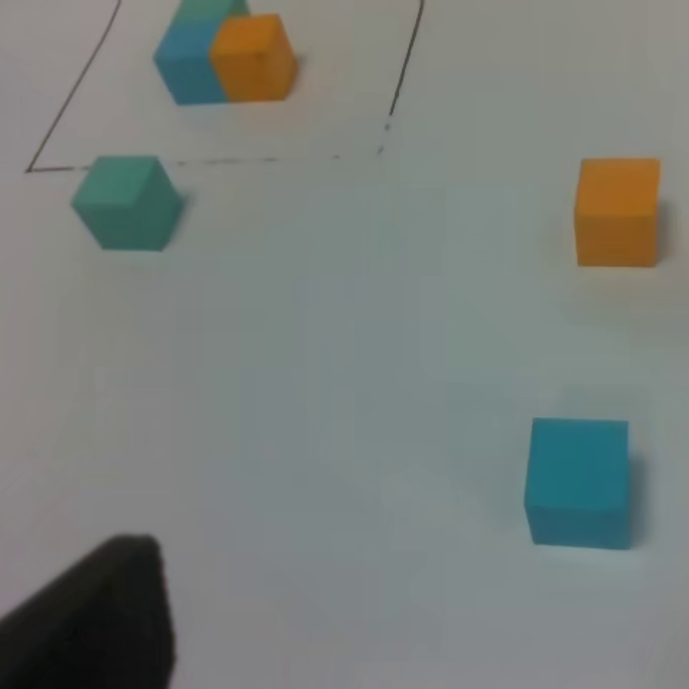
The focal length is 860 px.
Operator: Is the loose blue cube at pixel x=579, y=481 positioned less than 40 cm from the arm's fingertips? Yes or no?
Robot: yes
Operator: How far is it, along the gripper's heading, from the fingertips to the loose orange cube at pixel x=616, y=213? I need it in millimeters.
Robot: approx. 327 mm
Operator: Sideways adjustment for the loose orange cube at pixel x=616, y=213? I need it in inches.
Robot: right 3.3 in
